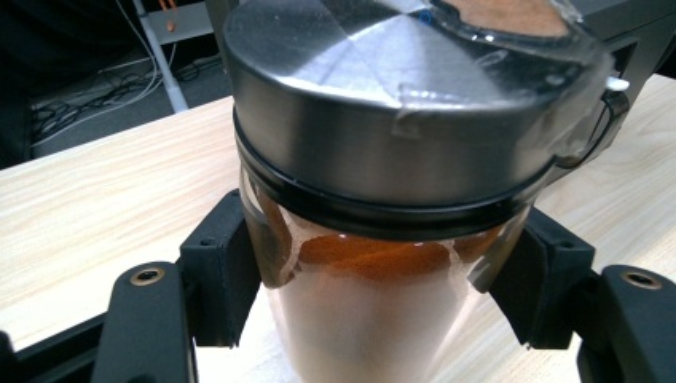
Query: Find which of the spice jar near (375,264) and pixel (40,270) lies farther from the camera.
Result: pixel (40,270)
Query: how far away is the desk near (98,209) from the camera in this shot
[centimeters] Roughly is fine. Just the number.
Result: 30
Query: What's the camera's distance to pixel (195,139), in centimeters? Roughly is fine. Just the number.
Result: 39
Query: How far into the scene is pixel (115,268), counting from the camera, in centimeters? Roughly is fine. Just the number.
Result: 26
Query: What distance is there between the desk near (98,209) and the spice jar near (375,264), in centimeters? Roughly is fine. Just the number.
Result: 33
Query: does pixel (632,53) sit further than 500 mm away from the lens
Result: No
